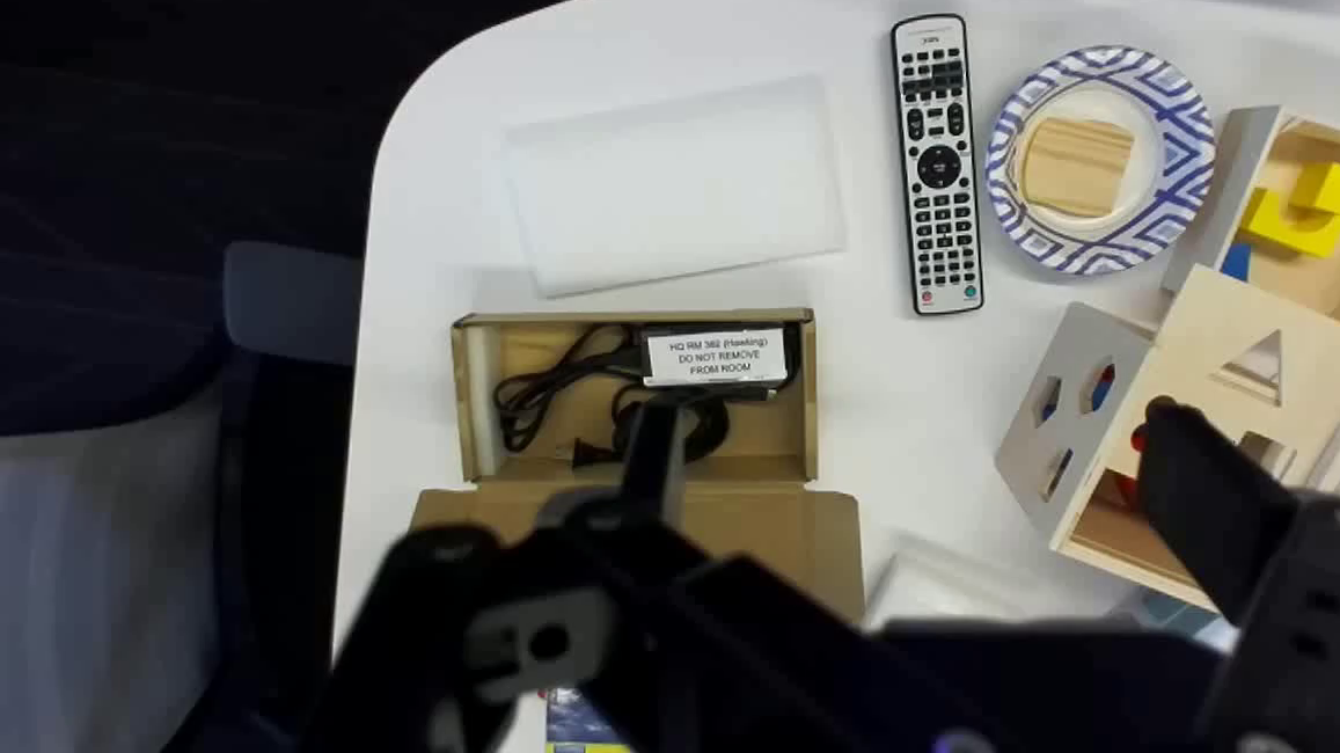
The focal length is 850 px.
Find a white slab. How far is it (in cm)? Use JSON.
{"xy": [678, 187], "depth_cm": 62.1}
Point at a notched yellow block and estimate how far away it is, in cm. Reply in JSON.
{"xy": [1284, 228], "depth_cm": 58.0}
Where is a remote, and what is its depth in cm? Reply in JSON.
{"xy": [939, 168], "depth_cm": 59.0}
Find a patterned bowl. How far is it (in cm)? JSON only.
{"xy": [1193, 158], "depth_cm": 57.1}
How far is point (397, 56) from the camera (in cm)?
141.5
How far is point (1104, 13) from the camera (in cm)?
58.4
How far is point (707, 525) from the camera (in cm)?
60.2
